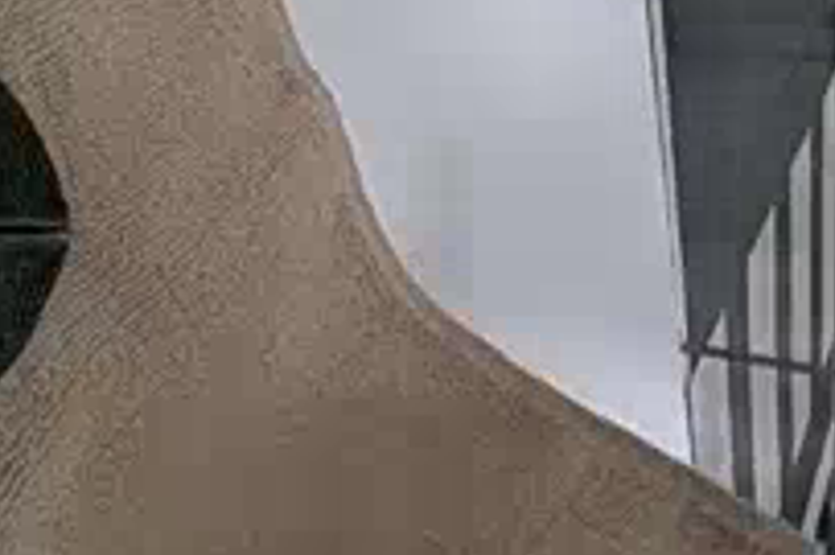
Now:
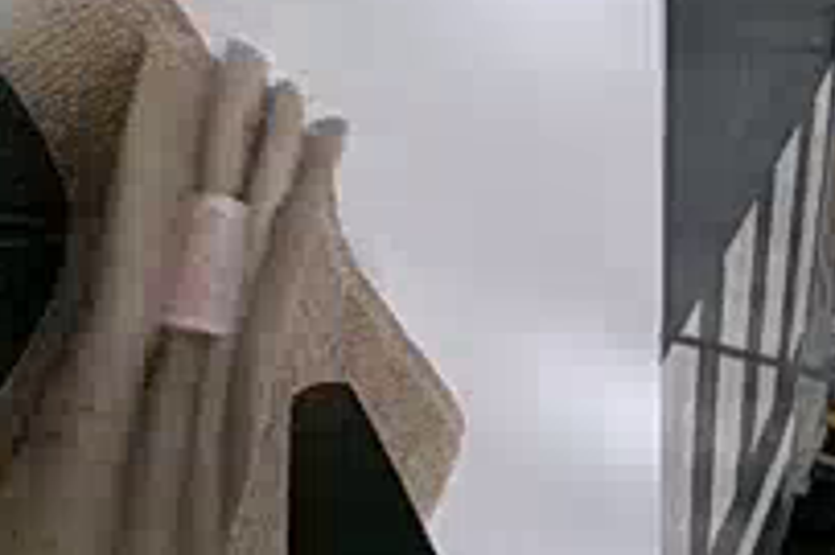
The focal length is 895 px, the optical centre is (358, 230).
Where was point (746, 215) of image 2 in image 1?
[764, 222]
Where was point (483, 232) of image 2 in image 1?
[470, 163]
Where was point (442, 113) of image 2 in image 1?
[411, 24]
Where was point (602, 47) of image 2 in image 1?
out of view
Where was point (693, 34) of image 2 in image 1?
[693, 44]
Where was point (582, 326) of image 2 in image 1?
[591, 281]
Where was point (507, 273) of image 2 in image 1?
[502, 212]
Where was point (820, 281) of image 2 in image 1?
out of view
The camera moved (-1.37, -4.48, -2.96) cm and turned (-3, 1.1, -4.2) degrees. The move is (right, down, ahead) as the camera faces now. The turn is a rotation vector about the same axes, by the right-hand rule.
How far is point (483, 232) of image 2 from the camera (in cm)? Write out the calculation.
In image 1: (470, 163)
Lens distortion: small
Without the rotation = (470, 163) rotated by (3, -1.1, 4.2) degrees = (459, 124)
Disparity in y = 124 − 232 = -108 px
Pixels from centre = 124 − 230 = -106 px
Depth = (focal length × move down − pixels from centre × move ahead) / disparity = (895 × (-4.48) − (-106) × (-2.96)) / (-108) = (-4009.6 − 313.76) / (-108) = -4323.36 / (-108) = 40.0 cm
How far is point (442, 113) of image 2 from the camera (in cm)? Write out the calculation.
In image 1: (411, 24)
Lens distortion: small
Without the rotation = (411, 24) rotated by (3, -1.1, 4.2) degrees = (411, -22)
Disparity in y = -22 − 113 = -135 px
Pixels from centre = -22 − 230 = -252 px
Depth = (focal length × move down − pixels from centre × move ahead) / disparity = (895 × (-4.48) − (-252) × (-2.96)) / (-135) = (-4009.6 − 745.92) / (-135) = -4755.52 / (-135) = 35.2 cm
